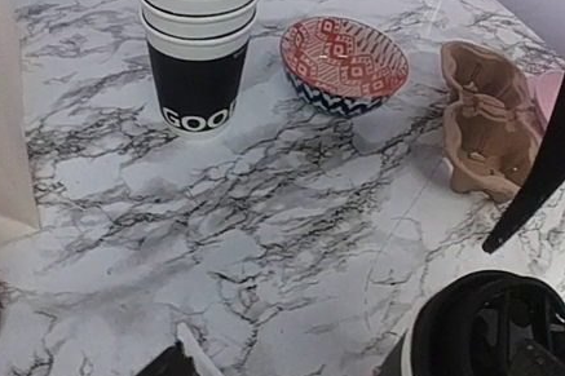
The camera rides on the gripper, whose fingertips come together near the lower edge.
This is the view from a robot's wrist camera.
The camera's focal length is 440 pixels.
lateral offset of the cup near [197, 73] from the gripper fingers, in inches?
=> 4.2 in left, roughly.
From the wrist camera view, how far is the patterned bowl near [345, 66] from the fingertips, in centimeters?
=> roughly 36.9 cm
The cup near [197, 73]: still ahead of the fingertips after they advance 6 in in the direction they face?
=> yes
